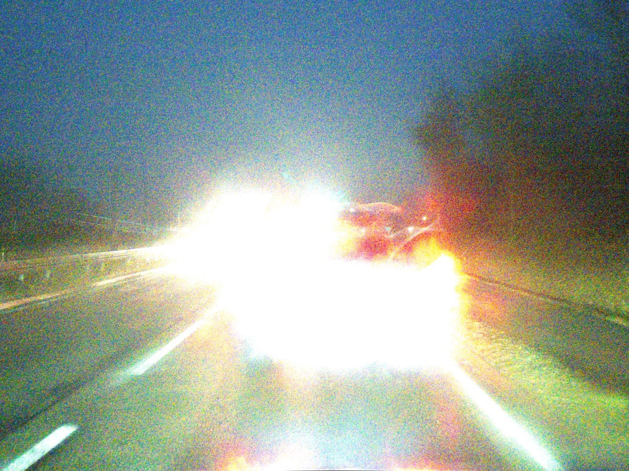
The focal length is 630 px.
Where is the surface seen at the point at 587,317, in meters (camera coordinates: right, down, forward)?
(4.86, 1.40, 11.15)

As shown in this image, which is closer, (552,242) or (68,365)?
(68,365)

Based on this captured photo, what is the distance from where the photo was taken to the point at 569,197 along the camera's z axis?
22612 mm

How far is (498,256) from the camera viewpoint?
2707 centimetres

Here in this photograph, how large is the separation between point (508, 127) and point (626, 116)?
27.7 ft

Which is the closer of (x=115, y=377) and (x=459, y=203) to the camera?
(x=115, y=377)

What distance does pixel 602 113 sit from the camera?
18.9m

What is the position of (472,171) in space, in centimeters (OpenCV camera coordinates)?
(940, -363, 3740)

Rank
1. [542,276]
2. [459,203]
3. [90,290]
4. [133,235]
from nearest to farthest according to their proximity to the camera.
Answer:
[90,290] → [542,276] → [459,203] → [133,235]

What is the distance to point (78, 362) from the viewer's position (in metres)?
7.39

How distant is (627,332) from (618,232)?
375 inches

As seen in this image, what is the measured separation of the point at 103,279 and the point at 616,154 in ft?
50.1

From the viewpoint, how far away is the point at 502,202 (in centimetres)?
2918

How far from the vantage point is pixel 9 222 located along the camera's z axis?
109 feet

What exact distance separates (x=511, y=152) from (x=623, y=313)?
16302mm

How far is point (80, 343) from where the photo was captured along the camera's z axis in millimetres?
8588

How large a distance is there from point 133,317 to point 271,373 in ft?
20.0

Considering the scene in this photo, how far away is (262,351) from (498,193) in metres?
26.3

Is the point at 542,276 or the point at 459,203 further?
the point at 459,203

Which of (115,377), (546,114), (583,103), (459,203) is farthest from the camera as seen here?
(459,203)

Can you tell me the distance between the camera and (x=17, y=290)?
13342mm

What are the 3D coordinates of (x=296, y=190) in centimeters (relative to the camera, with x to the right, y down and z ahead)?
(-16, -39, 589)

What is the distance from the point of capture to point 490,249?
29511 millimetres
